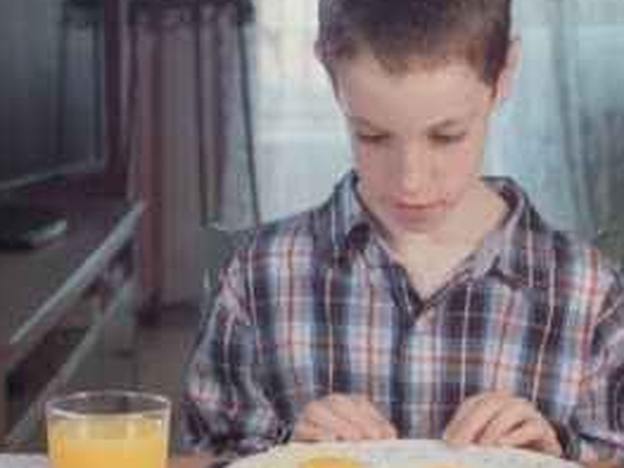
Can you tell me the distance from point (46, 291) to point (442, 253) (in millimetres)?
1837

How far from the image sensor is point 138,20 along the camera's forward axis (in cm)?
603

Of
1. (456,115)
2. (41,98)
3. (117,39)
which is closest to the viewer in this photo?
(456,115)

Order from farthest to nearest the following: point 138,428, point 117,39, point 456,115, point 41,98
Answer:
point 117,39 → point 41,98 → point 456,115 → point 138,428

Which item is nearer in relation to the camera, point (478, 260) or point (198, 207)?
point (478, 260)

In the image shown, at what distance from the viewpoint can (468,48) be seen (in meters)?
1.50

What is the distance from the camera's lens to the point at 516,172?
630cm

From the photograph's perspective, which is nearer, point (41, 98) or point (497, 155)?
point (41, 98)

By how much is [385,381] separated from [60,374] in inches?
77.0

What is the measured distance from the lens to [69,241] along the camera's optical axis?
412 centimetres

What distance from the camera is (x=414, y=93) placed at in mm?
1472

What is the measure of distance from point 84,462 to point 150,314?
193 inches

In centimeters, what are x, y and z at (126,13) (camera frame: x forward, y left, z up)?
(587, 53, 63)

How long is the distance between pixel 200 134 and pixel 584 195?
123 cm

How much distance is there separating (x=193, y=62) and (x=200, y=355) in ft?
15.0

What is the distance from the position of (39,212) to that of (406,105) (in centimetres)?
291

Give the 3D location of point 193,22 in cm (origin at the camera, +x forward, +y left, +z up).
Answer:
(604, 35, 63)

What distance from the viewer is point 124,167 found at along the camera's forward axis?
5713 mm

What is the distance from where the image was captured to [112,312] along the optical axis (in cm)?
441

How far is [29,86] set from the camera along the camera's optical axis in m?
4.43

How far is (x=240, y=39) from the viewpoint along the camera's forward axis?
5.97m

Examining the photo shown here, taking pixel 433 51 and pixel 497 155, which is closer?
pixel 433 51

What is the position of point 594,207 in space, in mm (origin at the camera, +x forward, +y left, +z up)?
(6359, -888, 82)
